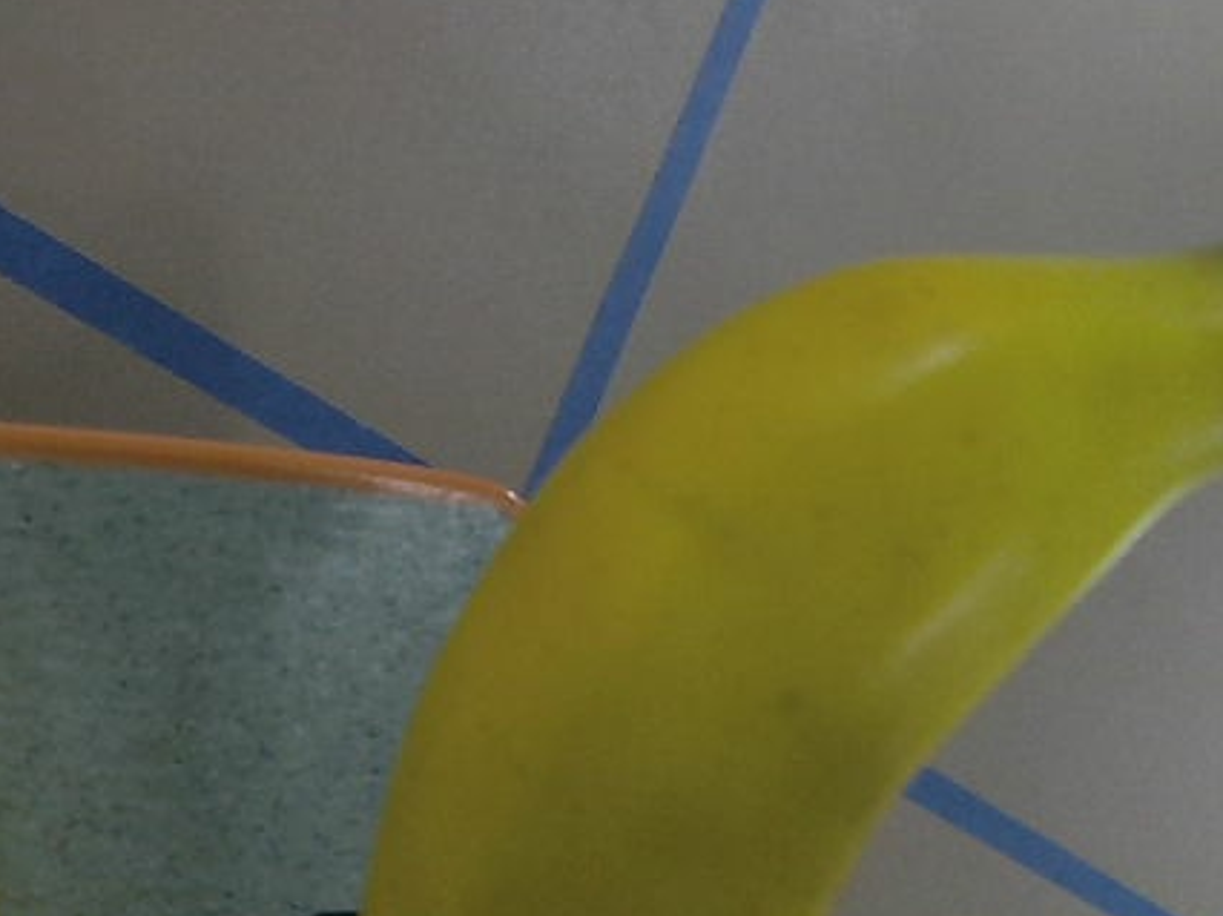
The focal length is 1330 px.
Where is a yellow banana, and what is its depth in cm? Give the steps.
Location: (813, 538)
Edges: (659, 373), (972, 706)
Apparent size = sqrt((972 - 659)**2 + (706 - 373)**2) = 457 px
Physical size ~ 4.7 cm
Depth = focal length * physical size / apparent size = 1330 * 4.7 / 457 = 13.7 cm
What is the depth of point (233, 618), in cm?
18.9
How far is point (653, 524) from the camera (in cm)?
13.4
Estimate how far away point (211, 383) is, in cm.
24.8
